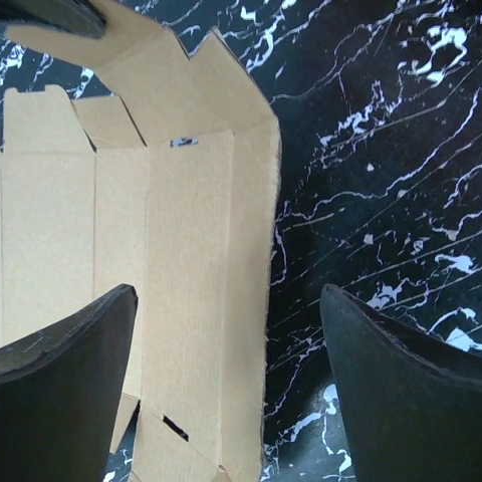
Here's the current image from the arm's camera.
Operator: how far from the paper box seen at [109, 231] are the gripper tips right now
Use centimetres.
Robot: Approximately 15.8 cm
